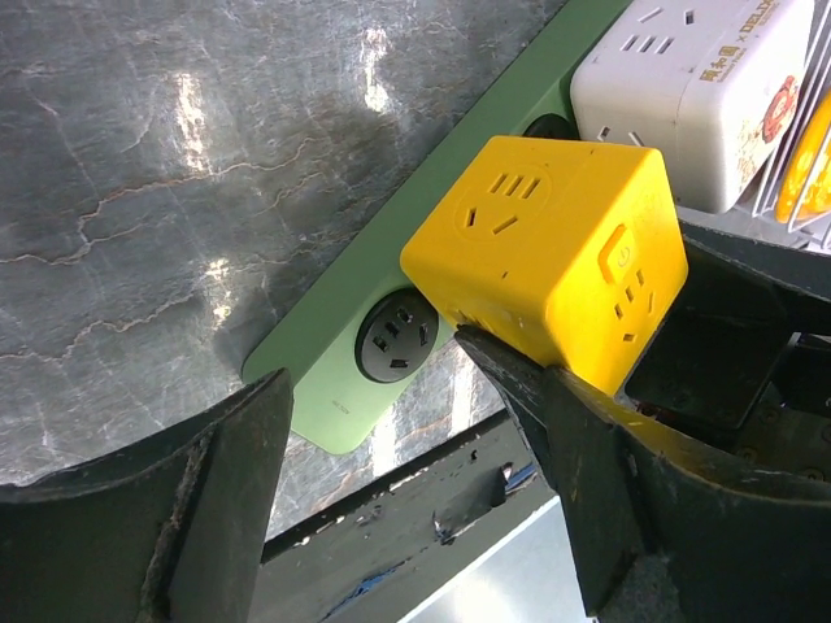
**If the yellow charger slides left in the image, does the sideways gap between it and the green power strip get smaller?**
yes

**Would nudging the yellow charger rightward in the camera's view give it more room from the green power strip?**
yes

